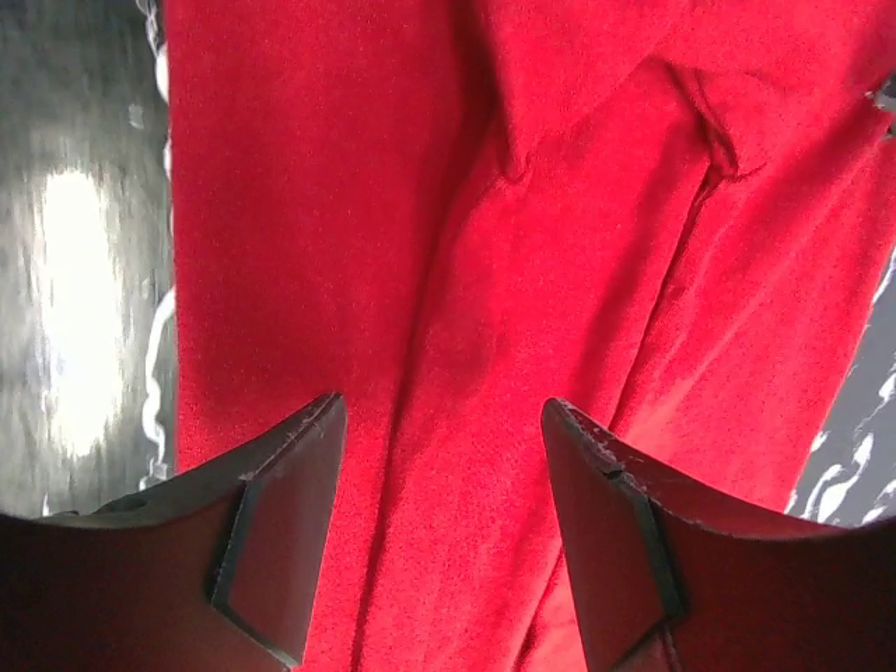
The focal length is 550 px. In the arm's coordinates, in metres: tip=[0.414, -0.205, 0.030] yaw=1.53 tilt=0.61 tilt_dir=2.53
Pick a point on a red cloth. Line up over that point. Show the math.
Red cloth: at (458, 213)
Spot straight below the gripper: (431, 397)
Offset right in the picture ≈ 0.008 m
Offset up in the picture ≈ 0.052 m
Picture right, in the arm's axes = (cos(yaw), sin(yaw)) = (cos(1.53), sin(1.53)) = (0.041, 0.999)
Picture up, in the arm's axes = (-sin(yaw), cos(yaw)) = (-0.999, 0.041)
Move = offset right · picture right + offset up · picture up = 0.008 · (0.041, 0.999) + 0.052 · (-0.999, 0.041) = (-0.052, 0.010) m
Target = tip + move = (0.414, -0.205) + (-0.052, 0.010) = (0.362, -0.195) m
Length of the move = √((-0.052)² + 0.010²) = 0.053 m
Lined up before the move (within 0.02 m)? 0.053 ≥ 0.02, so no
